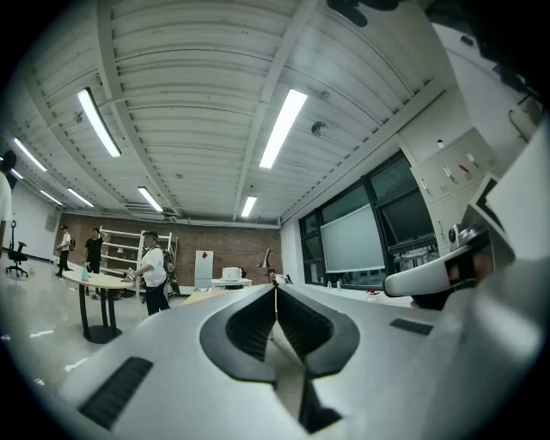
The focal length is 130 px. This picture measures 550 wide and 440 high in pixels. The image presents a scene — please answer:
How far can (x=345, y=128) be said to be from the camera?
1664mm

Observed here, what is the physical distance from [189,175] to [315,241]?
12.523ft

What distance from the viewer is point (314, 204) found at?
3679 mm

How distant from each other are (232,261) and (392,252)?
4.557 metres

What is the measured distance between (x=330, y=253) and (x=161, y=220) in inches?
221.79

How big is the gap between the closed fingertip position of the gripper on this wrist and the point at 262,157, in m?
1.985

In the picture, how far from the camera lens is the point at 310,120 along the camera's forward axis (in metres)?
1.584

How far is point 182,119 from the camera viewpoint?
1333 millimetres

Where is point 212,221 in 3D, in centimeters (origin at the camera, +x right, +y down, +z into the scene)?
(-218.0, 5.6, 426.7)

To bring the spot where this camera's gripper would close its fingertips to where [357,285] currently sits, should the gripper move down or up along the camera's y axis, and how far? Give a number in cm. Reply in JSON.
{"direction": "down", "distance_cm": 141.5}

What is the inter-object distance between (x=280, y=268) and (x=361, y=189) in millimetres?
3972

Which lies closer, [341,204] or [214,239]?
[341,204]

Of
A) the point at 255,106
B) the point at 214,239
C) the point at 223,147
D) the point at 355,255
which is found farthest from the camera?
the point at 214,239

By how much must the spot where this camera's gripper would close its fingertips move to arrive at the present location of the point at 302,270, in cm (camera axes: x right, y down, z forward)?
(89.9, 162.2, 398.3)

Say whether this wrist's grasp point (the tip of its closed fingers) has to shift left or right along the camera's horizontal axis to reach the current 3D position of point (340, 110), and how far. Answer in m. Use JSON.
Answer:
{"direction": "right", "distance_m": 0.902}

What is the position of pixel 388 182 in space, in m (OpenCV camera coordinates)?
(2.208, -0.729, 2.038)

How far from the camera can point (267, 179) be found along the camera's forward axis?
9.486 feet

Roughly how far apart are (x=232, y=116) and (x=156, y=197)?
3381mm

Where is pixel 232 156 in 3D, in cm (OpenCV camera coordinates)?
(-78.5, -115.0, 218.0)

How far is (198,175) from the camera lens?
8.359ft

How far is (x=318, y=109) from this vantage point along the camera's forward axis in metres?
1.412

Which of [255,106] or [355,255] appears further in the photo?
[355,255]

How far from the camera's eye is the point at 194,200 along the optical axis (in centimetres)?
353.1

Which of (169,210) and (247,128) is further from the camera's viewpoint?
(169,210)

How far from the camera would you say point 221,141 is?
1.832 m

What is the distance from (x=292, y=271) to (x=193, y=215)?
4.161 m

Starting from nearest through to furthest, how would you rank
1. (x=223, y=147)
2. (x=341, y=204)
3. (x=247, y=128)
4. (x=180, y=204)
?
(x=247, y=128) < (x=223, y=147) < (x=341, y=204) < (x=180, y=204)
